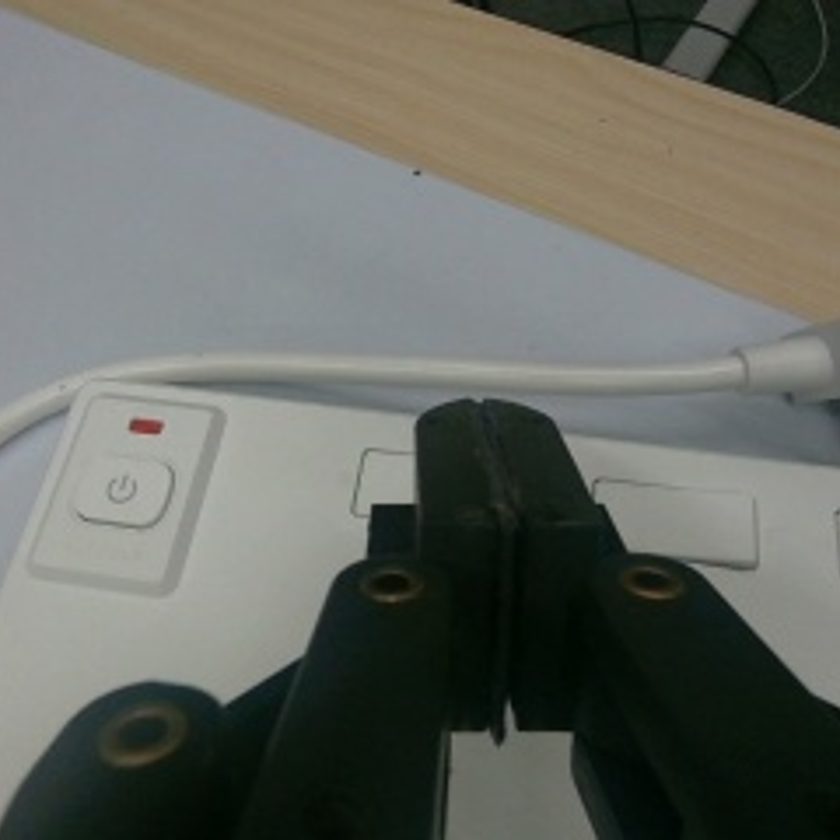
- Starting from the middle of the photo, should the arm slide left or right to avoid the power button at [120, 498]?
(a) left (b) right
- (b) right
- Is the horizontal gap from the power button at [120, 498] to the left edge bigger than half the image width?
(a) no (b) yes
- (a) no
